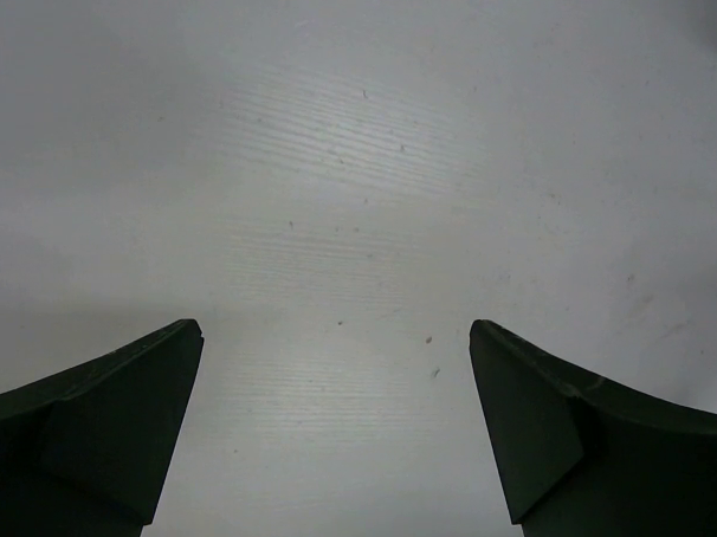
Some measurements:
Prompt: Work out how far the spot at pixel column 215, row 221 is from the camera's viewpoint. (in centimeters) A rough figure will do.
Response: That's 27 centimeters.

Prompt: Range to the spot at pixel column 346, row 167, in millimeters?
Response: Estimated at 296 millimeters.

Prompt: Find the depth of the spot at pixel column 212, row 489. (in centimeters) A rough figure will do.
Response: It's about 30 centimeters away.

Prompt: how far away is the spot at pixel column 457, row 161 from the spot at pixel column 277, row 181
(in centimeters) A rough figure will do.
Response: roughly 13 centimeters

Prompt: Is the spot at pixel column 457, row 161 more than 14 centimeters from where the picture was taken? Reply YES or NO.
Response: YES.

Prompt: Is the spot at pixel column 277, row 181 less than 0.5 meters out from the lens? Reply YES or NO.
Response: YES.

